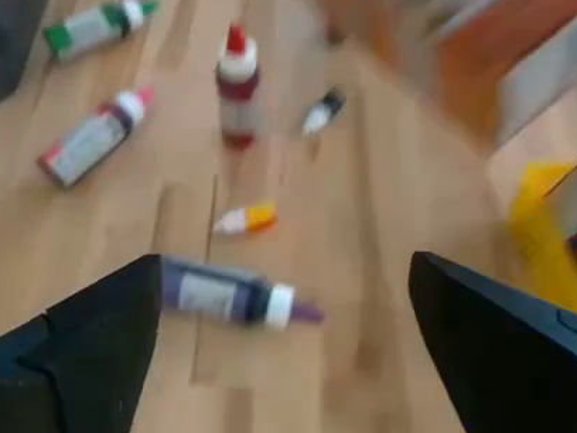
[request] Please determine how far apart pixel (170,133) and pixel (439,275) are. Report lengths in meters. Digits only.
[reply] 0.347
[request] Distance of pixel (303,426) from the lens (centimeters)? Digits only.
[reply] 30.4
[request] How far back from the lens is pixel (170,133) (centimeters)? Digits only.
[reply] 40.3
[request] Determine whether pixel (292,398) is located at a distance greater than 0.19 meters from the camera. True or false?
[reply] true
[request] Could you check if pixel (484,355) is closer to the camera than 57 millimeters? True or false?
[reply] false
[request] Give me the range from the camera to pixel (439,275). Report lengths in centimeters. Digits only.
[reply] 9.5
